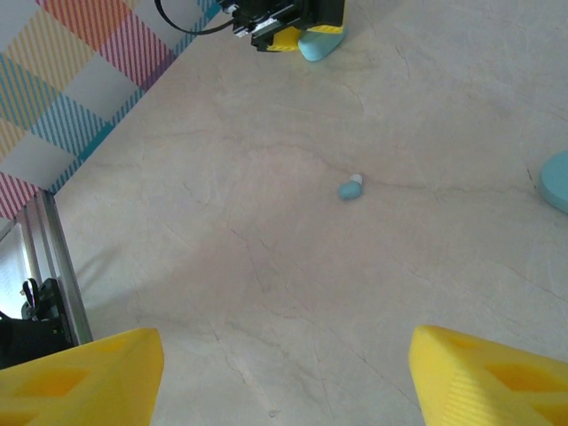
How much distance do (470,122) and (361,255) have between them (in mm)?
151

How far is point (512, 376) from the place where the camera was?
7.0 centimetres

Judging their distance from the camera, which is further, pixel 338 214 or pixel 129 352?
pixel 338 214

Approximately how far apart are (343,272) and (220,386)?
15.8 cm

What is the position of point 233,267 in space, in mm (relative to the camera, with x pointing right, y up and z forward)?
(-49, -56, 369)

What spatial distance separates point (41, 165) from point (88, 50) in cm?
22.2

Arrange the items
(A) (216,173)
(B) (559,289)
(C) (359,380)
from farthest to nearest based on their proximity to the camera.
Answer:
1. (A) (216,173)
2. (C) (359,380)
3. (B) (559,289)

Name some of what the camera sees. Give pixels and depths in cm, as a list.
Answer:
- tiny pale-blue earbud (351, 188): 32.4 cm

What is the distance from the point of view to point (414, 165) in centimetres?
31.5

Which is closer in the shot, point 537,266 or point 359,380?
point 537,266

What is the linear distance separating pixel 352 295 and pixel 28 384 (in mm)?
261

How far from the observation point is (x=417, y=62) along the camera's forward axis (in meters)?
0.35

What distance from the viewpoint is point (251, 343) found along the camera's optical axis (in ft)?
1.08

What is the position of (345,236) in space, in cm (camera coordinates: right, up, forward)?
(6.1, -2.1, 32.2)

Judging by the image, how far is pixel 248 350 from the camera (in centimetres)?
32.7

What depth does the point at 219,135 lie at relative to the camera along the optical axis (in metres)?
0.46

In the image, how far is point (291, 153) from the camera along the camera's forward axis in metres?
0.39

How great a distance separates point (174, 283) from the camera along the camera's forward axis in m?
0.40
